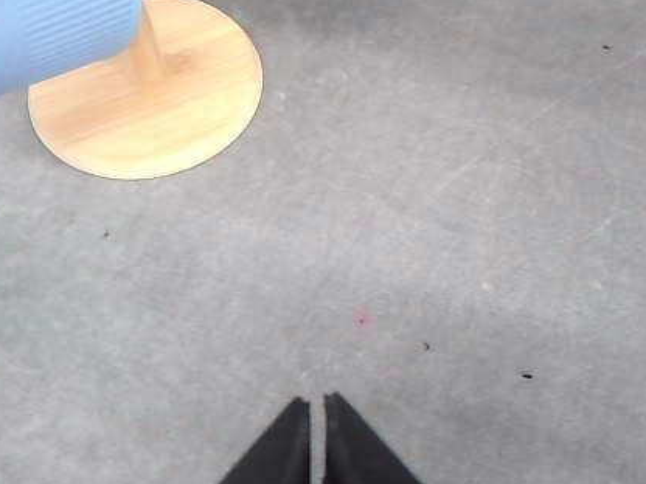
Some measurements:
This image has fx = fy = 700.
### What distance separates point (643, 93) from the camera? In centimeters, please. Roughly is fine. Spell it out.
forty-six centimetres

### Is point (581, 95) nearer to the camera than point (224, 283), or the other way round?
point (224, 283)

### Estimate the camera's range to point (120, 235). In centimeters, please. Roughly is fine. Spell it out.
forty-one centimetres

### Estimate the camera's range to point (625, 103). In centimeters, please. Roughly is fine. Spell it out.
forty-six centimetres

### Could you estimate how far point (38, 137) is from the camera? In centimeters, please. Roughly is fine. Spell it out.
forty-five centimetres

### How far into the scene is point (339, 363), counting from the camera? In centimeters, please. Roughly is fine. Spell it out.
thirty-seven centimetres

